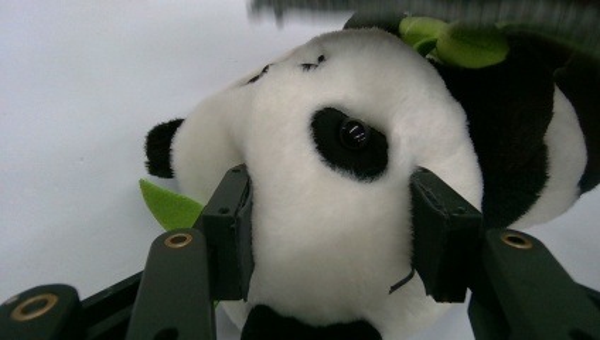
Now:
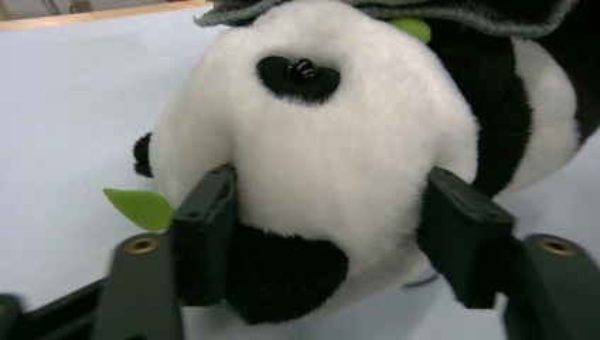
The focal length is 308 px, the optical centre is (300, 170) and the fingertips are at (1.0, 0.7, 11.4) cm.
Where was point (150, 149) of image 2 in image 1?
[173, 148]
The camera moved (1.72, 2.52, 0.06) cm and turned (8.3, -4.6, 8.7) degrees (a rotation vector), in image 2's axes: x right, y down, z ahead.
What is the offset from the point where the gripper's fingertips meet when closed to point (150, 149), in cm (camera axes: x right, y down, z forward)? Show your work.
Same point in image 1: (173, 148)
Lens distortion: small
Corrected for the turn = (173, 148) rotated by (-8.3, 4.6, -8.7) degrees = (202, 210)
Parallax in y = 210 - 149 = 61 px
Pixels from centre = 210 - 170 = 40 px
Depth = (focal length · move down - pixels from centre · move ahead) / parallax = (308 · 2.52 - 40 · 0.06) / 61 = (776.16 - 2.4) / 61 = 773.76 / 61 = 12.7 cm
Right of the camera = (x - centre x) · depth / focal length = (150 - 300) · 12.7 / 308 = -6.2 cm
Down from the camera = (y - centre y) · depth / focal length = (149 - 170) · 12.7 / 308 = -0.9 cm
From the fingertips = (right, down, depth) - fingertips = (-6.2, -0.9, 12.7) - (1.0, 0.7, 11.4) = (-7.2, -1.6, 1.3) cm
Would closing now pinch that exact spot? no
